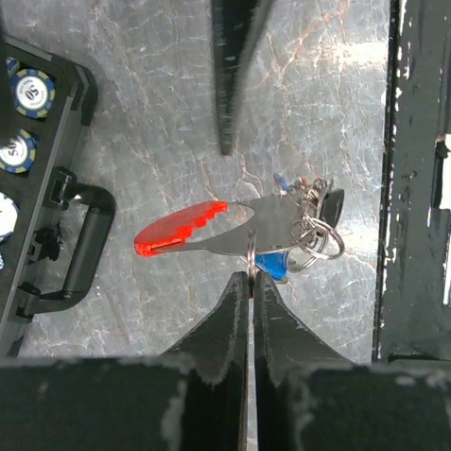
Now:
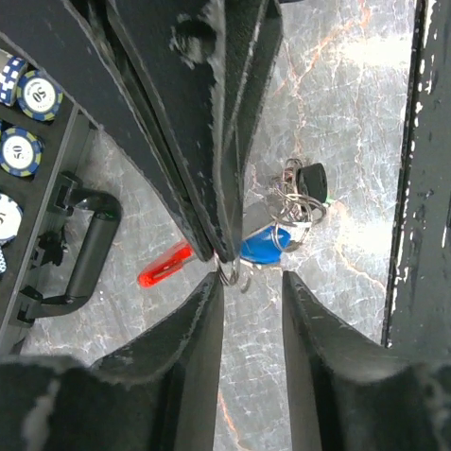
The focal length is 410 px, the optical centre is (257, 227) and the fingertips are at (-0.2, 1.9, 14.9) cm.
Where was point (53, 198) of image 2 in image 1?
[48, 192]
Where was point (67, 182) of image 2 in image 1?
[62, 177]
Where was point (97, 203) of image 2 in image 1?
[91, 198]
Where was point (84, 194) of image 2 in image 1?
[79, 189]
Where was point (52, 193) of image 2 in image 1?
[47, 187]
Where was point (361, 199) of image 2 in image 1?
[348, 184]
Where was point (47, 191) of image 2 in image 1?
[43, 185]
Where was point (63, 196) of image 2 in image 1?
[58, 190]
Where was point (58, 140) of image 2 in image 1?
[52, 134]
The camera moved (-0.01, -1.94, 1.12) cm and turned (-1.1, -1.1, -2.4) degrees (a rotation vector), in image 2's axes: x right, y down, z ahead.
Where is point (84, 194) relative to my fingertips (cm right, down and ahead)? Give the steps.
Match in image 1: (79, 189)
Lens distortion: small
Corrected for the turn = (79, 189) rotated by (1.1, 1.1, 2.4) degrees = (90, 174)
Shift in y = 174 − 194 = -20 px
Pixels from centre = 174 − 227 = -53 px
Depth = (focal length × move down − pixels from centre × move ahead) / shift = (410 × (-1.94) − (-53) × 1.12) / (-20) = (-795.4 − (-59.36)) / (-20) = -736.04 / (-20) = 36.8 cm
Right of the camera = (x − centre x) × depth / focal length = (84 − 257) × 36.8 / 410 = -15.5 cm
Down from the camera = (y − centre y) × depth / focal length = (194 − 227) × 36.8 / 410 = -3.0 cm
Offset = (right, down, depth) − fingertips = (-15.5, -3.0, 36.8) − (-0.2, 1.9, 14.9) = (-15.3, -4.9, 21.9) cm
Would the fingertips close on that exact spot? no
